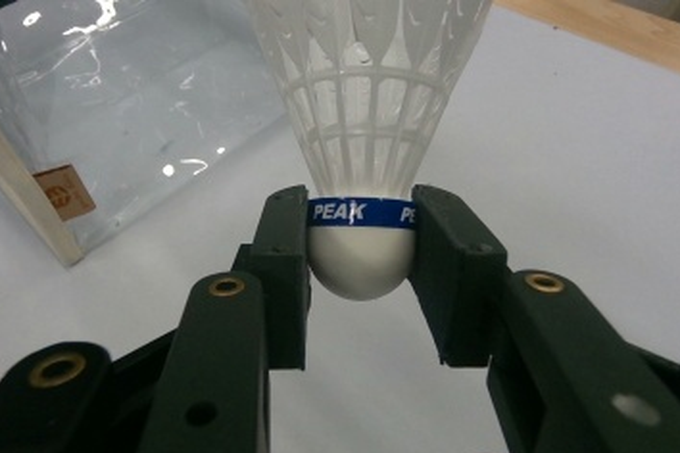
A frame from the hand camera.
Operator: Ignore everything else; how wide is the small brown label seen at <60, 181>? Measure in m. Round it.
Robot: 0.02 m
